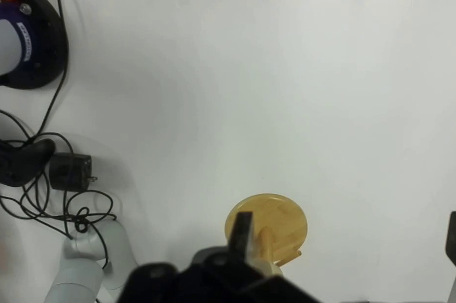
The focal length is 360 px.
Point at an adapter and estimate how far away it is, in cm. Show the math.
Pixel: (70, 172)
Edges: (70, 191), (74, 153)
Size in pixels = sqrt((74 - 70)**2 + (191 - 153)**2) = 38 px
Actual size ~ 6.9 cm
Distance = focal length * actual size / size in pixels = 360 * 6.9 / 38 = 65.4 cm
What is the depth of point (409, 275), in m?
0.813
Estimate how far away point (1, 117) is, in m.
0.619
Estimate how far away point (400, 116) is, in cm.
63.3
